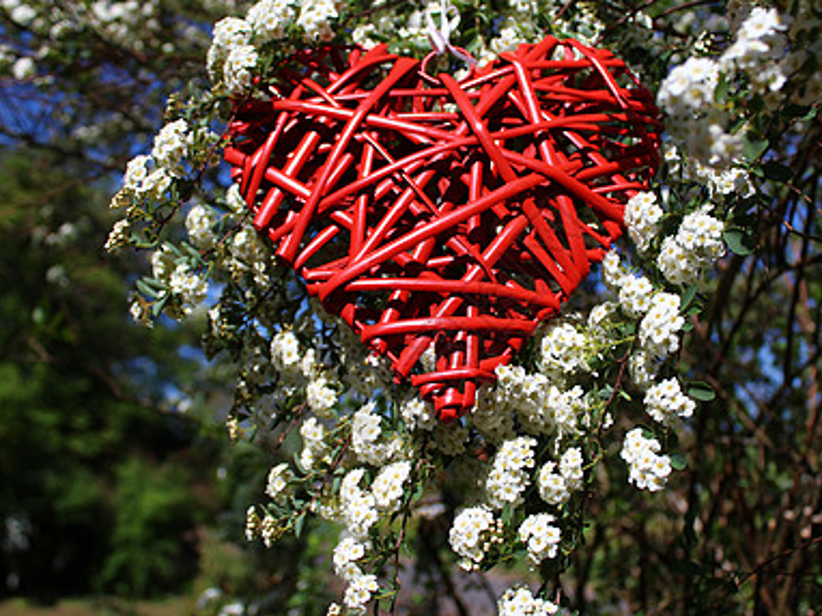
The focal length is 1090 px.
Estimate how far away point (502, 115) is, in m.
0.64
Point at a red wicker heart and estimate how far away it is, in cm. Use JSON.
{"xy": [446, 192], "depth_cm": 63.1}
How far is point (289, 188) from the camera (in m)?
0.64
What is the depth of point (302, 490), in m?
0.69
